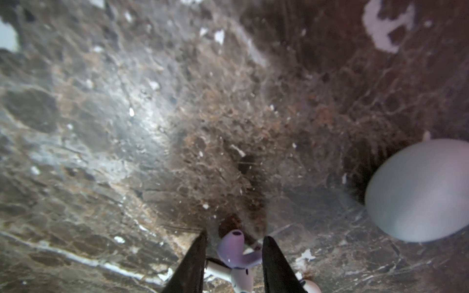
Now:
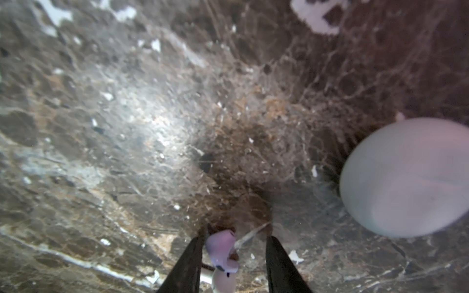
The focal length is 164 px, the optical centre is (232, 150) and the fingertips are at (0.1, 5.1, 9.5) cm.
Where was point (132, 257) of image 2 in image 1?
[147, 255]
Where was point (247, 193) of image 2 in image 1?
[278, 196]
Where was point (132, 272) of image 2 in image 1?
[144, 270]
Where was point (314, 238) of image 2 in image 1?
[329, 238]
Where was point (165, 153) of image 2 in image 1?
[205, 152]
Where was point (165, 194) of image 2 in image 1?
[196, 193]
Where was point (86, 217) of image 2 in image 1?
[102, 213]
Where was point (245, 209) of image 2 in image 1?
[273, 210]
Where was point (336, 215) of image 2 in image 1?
[353, 219]
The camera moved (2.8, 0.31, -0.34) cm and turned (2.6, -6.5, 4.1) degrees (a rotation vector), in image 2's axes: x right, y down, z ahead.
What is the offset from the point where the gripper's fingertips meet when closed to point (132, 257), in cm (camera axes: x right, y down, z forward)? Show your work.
Same point in image 1: (147, 255)
Lens distortion: small
With the camera's turn undone = (147, 255) rotated by (-2.6, 6.5, -4.1) degrees = (175, 265)
Parallax in x = 175 - 132 = 43 px
Pixels from centre = 175 - 232 = -57 px
Depth = (focal length · move right - pixels from centre · move ahead) / parallax = (164 · 2.8 - (-57) · (-0.34)) / 43 = (459.2 - 19.38) / 43 = 439.82 / 43 = 10.2 cm
Right of the camera ≈ -6.2 cm
Down from the camera ≈ 6.2 cm
From the fingertips = (right, down, depth) - fingertips = (-6.2, 6.2, 10.2) - (0.1, 5.1, 9.5) = (-6.3, 1.1, 0.7) cm
Between the fingers? no
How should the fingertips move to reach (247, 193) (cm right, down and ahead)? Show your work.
Same point in image 1: (278, 196)
Lens distortion: small
With the camera's turn undone = (278, 196) rotated by (-2.6, 6.5, -4.1) degrees = (303, 202)
Parallax in x = 303 - 247 = 56 px
Pixels from centre = 303 - 232 = 71 px
Depth = (focal length · move right - pixels from centre · move ahead) / parallax = (164 · 2.8 - 71 · (-0.34)) / 56 = (459.2 - (-24.14)) / 56 = 483.34 / 56 = 8.6 cm
Right of the camera ≈ 0.8 cm
Down from the camera ≈ 2.1 cm
From the fingertips = (right, down, depth) - fingertips = (0.8, 2.1, 8.6) - (0.1, 5.1, 9.5) = (0.7, -3.0, -0.9) cm
Between the fingers? no
